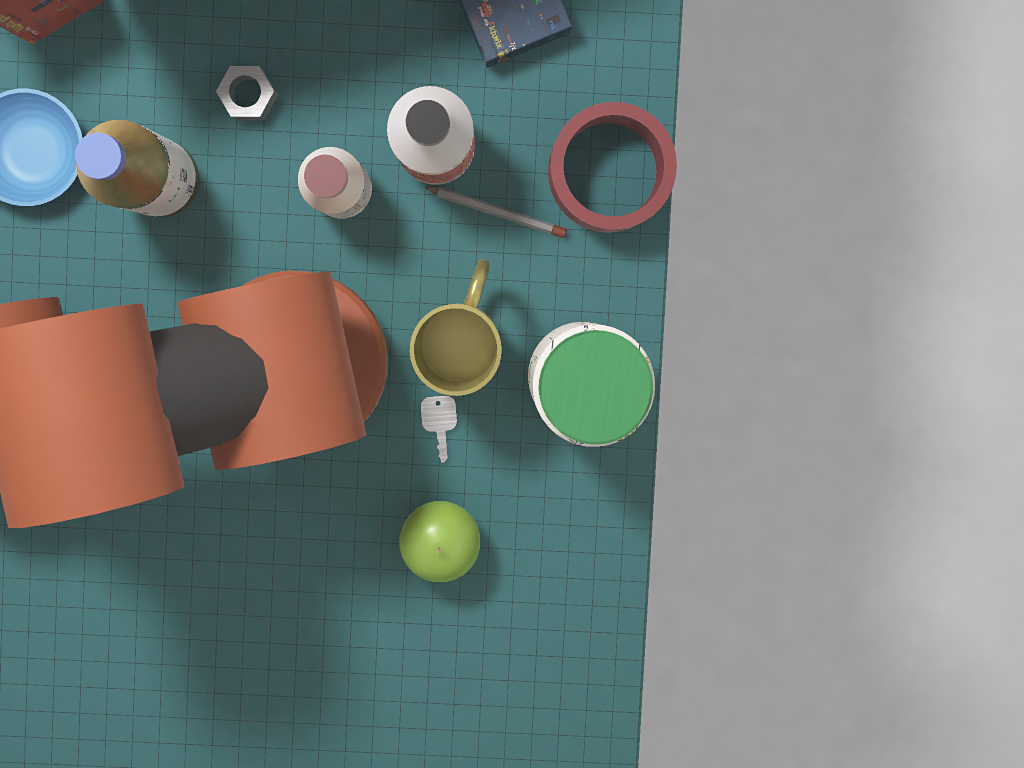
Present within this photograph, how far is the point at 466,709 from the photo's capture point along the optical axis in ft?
3.583

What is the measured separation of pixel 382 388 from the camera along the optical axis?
3.446 ft

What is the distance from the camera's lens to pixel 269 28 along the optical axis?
105.6 centimetres

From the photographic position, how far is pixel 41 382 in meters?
0.783

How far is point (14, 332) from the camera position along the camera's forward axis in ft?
2.562

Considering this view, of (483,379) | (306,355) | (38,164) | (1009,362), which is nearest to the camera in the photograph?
(306,355)

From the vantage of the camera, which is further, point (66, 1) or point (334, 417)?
point (66, 1)

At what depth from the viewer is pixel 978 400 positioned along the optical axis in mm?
1817

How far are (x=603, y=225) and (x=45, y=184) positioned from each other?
435mm

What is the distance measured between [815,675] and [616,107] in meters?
1.071

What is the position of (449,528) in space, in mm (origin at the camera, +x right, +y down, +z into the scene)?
(-47, 110, 1028)

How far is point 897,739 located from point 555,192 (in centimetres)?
114.2

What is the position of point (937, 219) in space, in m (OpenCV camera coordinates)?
(0.566, -0.219, 1.801)

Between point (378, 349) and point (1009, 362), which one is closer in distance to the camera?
point (378, 349)

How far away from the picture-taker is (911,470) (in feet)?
5.975

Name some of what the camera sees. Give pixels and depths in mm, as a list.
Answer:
- bowl [35,147]: 1055 mm

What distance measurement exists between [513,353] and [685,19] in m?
0.869

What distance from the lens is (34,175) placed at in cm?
105.6
